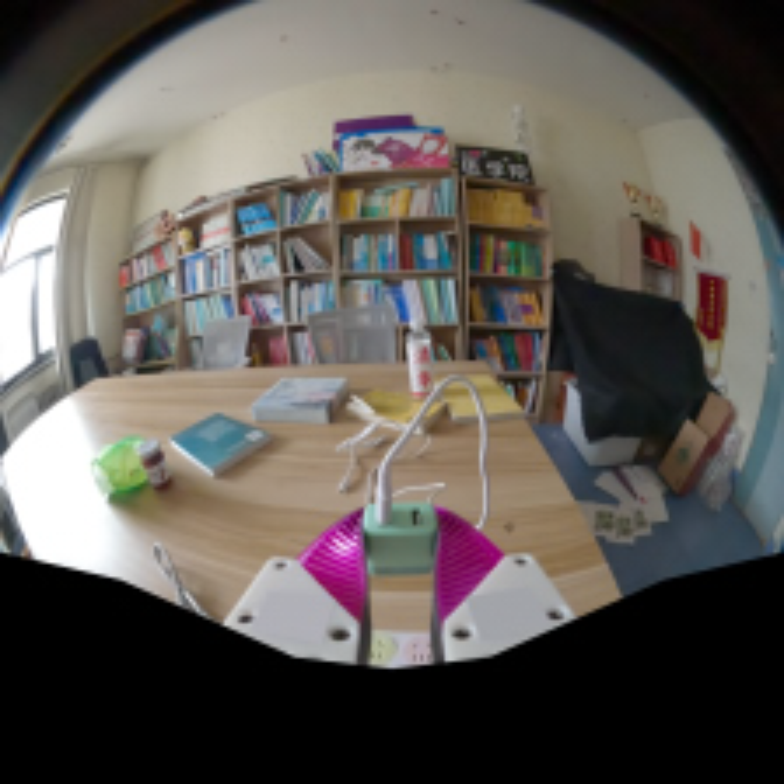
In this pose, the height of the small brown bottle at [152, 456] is four inches.
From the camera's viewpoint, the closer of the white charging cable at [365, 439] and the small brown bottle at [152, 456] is the small brown bottle.
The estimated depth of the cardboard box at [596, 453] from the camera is fifty-nine inches.
